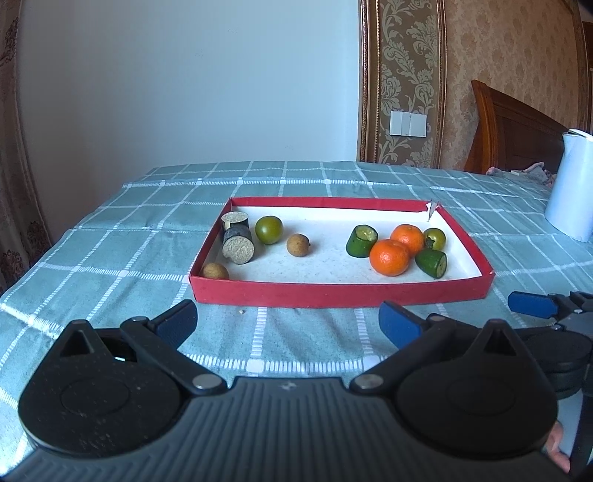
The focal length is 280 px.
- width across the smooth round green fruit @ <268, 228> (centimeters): 3.3
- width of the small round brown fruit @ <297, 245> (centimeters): 2.6
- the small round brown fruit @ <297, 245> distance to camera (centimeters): 30.4
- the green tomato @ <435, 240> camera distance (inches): 11.9
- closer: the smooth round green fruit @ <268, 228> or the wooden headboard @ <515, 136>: smooth round green fruit
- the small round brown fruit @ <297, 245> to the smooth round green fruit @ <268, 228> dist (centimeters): 4.3
